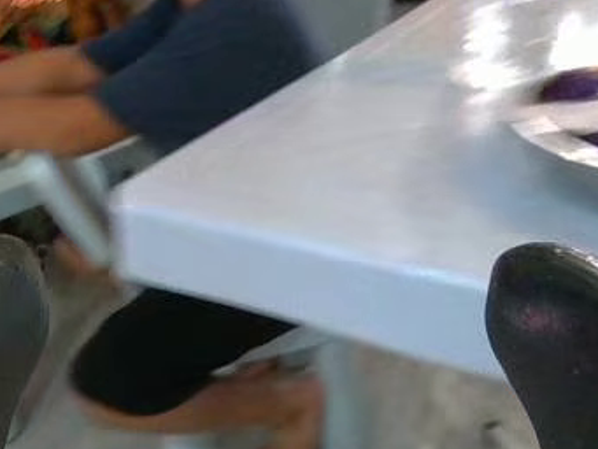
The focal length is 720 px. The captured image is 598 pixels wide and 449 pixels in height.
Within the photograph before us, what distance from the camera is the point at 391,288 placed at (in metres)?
0.295

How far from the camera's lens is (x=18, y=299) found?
87 mm

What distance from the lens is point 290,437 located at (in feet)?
3.629

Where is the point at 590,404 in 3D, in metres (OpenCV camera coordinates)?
(0.032, 0.020, 0.083)

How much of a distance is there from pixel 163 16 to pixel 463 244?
0.755 metres

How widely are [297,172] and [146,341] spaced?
53.8cm

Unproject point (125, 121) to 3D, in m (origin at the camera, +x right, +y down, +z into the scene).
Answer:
(-0.202, -0.119, 0.813)

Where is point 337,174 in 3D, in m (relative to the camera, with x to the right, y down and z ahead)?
(0.020, -0.026, 0.387)

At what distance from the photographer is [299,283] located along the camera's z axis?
314mm

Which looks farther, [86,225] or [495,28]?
[86,225]

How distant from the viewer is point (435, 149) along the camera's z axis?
0.409m

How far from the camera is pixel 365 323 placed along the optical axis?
0.993 ft

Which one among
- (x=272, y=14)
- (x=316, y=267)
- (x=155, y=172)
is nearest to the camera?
(x=316, y=267)

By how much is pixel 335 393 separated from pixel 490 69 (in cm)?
75.0

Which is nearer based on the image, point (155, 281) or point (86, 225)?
point (155, 281)

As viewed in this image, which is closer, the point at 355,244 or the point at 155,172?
the point at 355,244

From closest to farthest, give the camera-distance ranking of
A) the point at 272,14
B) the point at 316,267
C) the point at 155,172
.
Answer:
1. the point at 316,267
2. the point at 155,172
3. the point at 272,14

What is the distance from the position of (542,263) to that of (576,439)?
2.2cm

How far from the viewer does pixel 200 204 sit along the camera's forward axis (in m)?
0.359

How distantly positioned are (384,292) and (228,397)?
72.2 centimetres

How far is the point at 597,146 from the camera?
12.78 inches

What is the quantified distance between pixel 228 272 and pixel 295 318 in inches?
1.52

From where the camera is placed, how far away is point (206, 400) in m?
0.943
